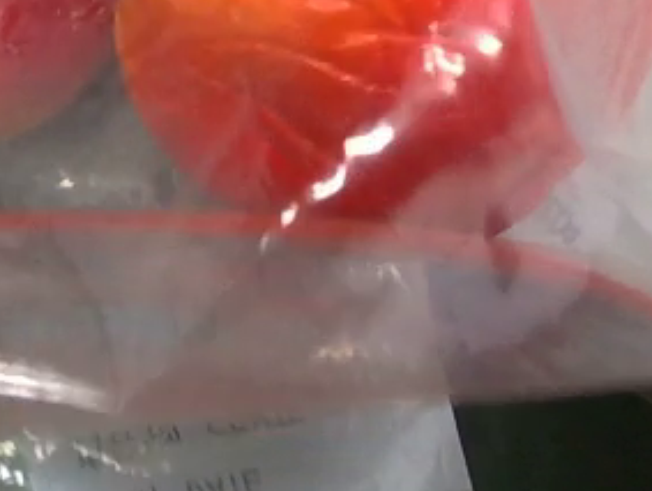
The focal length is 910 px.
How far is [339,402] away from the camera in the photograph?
16.6 cm

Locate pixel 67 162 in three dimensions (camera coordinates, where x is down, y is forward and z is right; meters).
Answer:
(-0.014, 0.150, -0.044)

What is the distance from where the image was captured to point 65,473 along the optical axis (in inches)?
6.23

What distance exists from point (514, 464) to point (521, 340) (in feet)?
0.054

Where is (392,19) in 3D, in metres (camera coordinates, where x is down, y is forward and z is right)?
(-0.032, 0.128, 0.009)

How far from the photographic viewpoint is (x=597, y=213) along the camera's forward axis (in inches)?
6.81

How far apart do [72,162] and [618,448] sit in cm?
9.7

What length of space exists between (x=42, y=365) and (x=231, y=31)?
0.069 meters

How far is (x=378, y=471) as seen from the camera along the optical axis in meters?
0.169

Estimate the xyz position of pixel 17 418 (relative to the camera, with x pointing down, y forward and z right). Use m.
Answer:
(0.030, 0.155, -0.053)

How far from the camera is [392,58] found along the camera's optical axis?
130 millimetres

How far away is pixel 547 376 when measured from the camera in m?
0.107

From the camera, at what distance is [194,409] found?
0.531 feet

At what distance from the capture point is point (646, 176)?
6.96 inches

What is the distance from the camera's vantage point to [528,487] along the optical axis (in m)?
0.114
